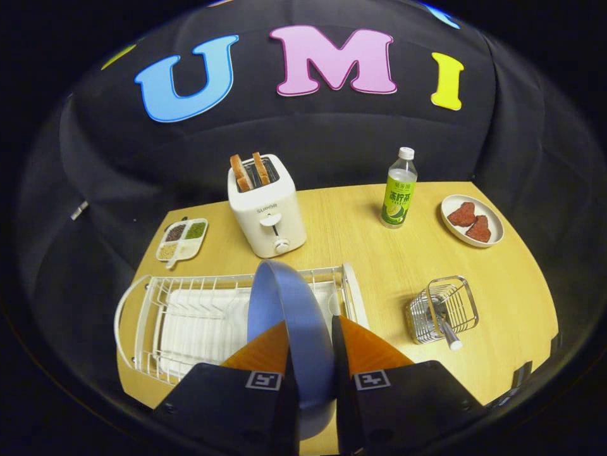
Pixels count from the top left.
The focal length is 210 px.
Compared with the white toaster at pixel (266, 212), the divided snack tray at pixel (182, 239) is farther from the lens by 149 mm.
Taking depth into account, the surface at (366, 261) and the wooden table at pixel (365, 253) are 22 mm apart.
The offset in depth of the surface at (348, 196) relative to the blue plate at pixel (289, 316) is 470 mm.
The segment joining the blue plate at pixel (289, 316) and the drink bottle at pixel (399, 188) has a length of 363 mm.
Going straight from the white toaster at pixel (266, 212) to the white oval dish at pixel (472, 220) covers 518 mm.
The white oval dish at pixel (472, 220) and the surface at (343, 129) differ in depth, and the closer of them is the white oval dish at pixel (472, 220).
The surface at (172, 170) sits deeper in the scene than the wooden table at pixel (365, 253), by 132 mm.
From the viewpoint of this photo, the drink bottle at pixel (399, 188) is 372 mm away.
